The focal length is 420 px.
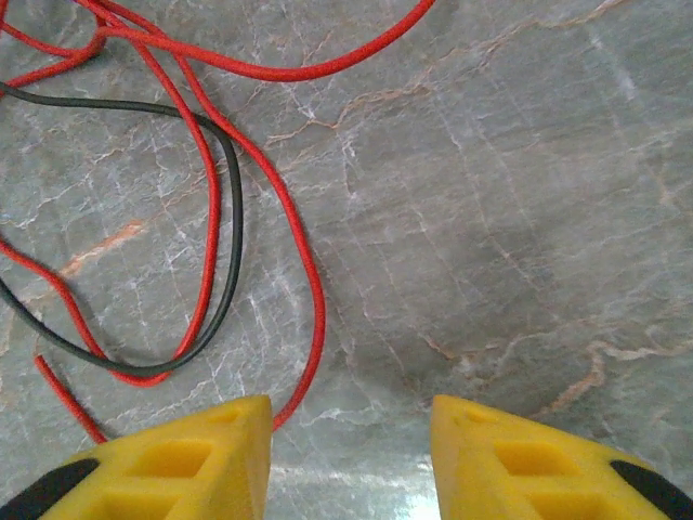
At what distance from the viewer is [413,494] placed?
12.2 cm

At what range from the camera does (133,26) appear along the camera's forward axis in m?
0.16

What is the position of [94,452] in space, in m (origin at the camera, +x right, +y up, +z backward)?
(-0.041, -0.031, -0.066)

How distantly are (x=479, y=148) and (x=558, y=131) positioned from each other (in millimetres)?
21

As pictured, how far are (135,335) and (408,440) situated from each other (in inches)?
4.12

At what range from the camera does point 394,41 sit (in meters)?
0.13

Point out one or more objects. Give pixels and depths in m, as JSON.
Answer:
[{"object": "table", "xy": [520, 217], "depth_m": 0.116}]

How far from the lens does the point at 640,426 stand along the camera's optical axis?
0.345 feet

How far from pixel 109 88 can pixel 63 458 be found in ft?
0.48

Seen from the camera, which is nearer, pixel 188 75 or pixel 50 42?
pixel 188 75

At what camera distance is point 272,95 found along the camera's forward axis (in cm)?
14.1

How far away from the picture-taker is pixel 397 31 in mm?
124

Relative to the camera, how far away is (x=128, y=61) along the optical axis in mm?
161

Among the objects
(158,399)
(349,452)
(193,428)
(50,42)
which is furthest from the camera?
(50,42)

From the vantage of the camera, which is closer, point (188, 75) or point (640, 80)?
point (640, 80)

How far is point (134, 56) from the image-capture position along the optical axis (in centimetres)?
16.0

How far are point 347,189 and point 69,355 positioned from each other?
0.425 ft

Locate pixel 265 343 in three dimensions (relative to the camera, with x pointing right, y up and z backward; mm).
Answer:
(-28, -29, -139)
